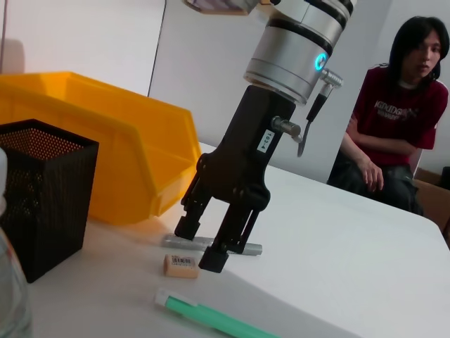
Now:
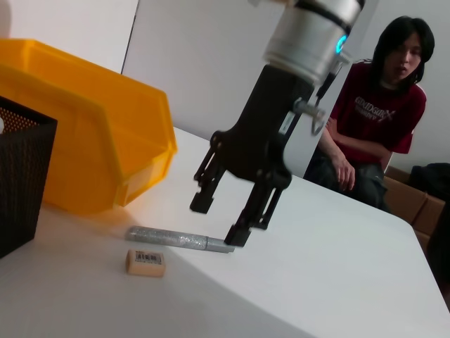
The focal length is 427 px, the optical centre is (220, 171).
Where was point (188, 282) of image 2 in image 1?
[220, 282]
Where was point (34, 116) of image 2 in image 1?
[78, 140]
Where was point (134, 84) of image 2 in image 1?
[162, 105]
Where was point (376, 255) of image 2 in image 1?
[401, 254]
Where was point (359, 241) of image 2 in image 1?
[384, 240]
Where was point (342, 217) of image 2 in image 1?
[366, 219]
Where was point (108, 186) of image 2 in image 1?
[144, 199]
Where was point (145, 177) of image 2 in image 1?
[176, 189]
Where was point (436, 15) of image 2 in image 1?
out of view
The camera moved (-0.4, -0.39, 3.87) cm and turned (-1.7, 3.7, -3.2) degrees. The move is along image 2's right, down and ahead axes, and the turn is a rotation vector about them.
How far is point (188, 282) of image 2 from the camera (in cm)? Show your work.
In image 1: (220, 282)
Lens distortion: small
With the camera's turn undone = (220, 282) rotated by (1.7, -3.7, 3.2) degrees = (187, 268)
Disparity in y = 268 - 282 = -14 px
Pixels from centre = 268 - 171 = 97 px
Depth = (focal length * move down - pixels from centre * move ahead) / disparity = (427 * (-0.39) - 97 * 3.87) / (-14) = (-166.53 - 375.39) / (-14) = -541.92 / (-14) = 38.7 cm
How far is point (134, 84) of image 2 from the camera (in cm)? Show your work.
In image 1: (162, 105)
Lens distortion: small
With the camera's turn undone = (162, 105) rotated by (1.7, -3.7, 3.2) degrees = (137, 87)
Disparity in x = 137 - 134 = 3 px, too small to triangulate
Depth: about 50.1 cm
